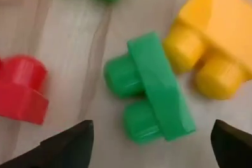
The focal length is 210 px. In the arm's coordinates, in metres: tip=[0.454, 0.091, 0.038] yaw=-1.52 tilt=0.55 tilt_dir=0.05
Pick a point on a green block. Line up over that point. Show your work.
Green block: at (150, 96)
Where the gripper would land: (153, 128)
Gap right in the picture: about -0.002 m
Gap up in the picture: about 0.017 m
Picture right, in the arm's axes = (cos(yaw), sin(yaw)) = (cos(-1.52), sin(-1.52)) = (0.051, -0.999)
Picture up, in the arm's axes = (-sin(yaw), cos(yaw)) = (0.999, 0.051)
Move = gap right * picture right + gap up * picture up = -0.002 * (0.051, -0.999) + 0.017 * (0.999, 0.051) = (0.017, 0.003) m
Goal = tip + move = (0.454, 0.091) + (0.017, 0.003) = (0.471, 0.094) m
Length of the move = sqrt(0.017^2 + 0.003^2) = 0.017 m
Already lined up (within 0.02 m)? 0.017 < 0.02, so yes
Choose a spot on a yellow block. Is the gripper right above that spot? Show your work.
Yellow block: at (226, 34)
Where the gripper would land: (153, 128)
Gap right in the picture: about 0.044 m
Gap up in the picture: about 0.054 m
Picture right, in the arm's axes = (cos(yaw), sin(yaw)) = (cos(-1.52), sin(-1.52)) = (0.051, -0.999)
Picture up, in the arm's axes = (-sin(yaw), cos(yaw)) = (0.999, 0.051)
Move = gap right * picture right + gap up * picture up = 0.044 * (0.051, -0.999) + 0.054 * (0.999, 0.051) = (0.056, -0.041) m
Goal = tip + move = (0.454, 0.091) + (0.056, -0.041) = (0.510, 0.050) m
Length of the move = sqrt(0.056^2 + (-0.041)^2) = 0.069 m
Lined up (within 0.02 m)? 0.069 >= 0.02, so no
